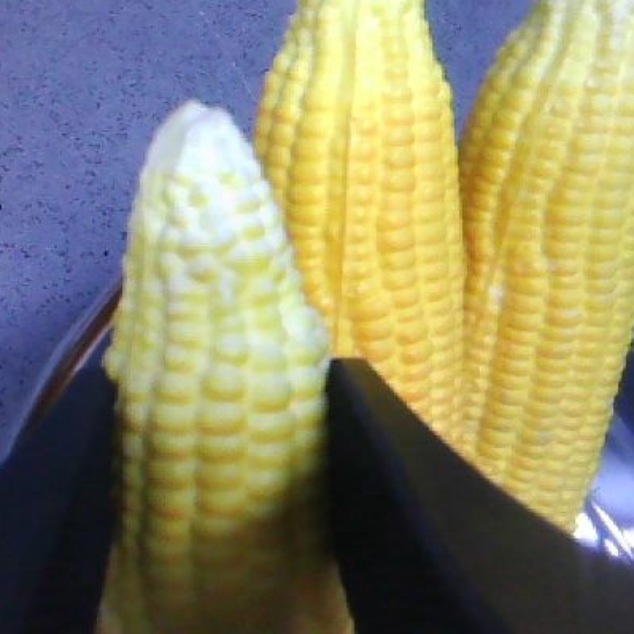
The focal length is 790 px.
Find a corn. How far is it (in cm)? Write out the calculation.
Pixel: (220, 351)
Endpoints: (107, 367), (326, 367)
Span in pixels = 326 - 107 = 219 px
Physical span ≈ 3.1 cm
Depth = focal length · physical span / span in pixels = 790 · 3.1 / 219 = 11.2 cm
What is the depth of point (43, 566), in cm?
7.1
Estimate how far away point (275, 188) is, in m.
0.150
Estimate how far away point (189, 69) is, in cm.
39.7
